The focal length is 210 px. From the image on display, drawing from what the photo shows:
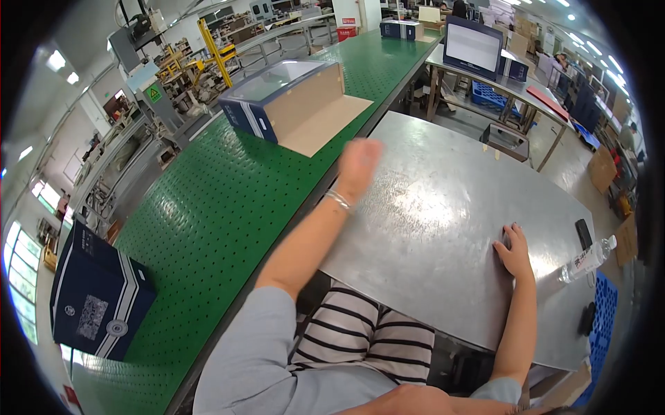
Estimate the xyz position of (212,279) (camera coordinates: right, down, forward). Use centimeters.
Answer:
(-29.9, 17.5, 46.9)

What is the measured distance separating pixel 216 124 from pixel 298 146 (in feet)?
1.991

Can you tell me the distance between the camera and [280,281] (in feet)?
1.245

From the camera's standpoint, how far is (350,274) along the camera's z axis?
44.3 cm

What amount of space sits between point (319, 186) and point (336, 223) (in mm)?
195

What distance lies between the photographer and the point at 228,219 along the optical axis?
564 millimetres

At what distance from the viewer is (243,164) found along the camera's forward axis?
26.74 inches

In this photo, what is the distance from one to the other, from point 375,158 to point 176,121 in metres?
1.965

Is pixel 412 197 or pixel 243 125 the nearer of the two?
pixel 412 197

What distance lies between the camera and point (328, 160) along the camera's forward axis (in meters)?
0.616

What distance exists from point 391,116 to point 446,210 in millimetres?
419

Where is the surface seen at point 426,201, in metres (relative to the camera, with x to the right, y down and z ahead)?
(0.250, -0.026, 0.498)

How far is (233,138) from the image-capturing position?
0.796 meters

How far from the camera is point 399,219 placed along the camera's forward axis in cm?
48.8

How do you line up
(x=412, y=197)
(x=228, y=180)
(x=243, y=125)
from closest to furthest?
(x=412, y=197) → (x=228, y=180) → (x=243, y=125)

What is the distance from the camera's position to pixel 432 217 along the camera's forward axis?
18.67 inches

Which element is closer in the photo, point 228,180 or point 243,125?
point 228,180

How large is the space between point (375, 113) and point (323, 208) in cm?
51.8

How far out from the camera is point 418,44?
141.9 cm

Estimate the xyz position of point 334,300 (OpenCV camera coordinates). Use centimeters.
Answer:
(1.5, 22.6, 50.6)

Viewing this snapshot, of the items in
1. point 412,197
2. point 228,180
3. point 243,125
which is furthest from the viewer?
point 243,125

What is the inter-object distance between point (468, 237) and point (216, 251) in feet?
2.132
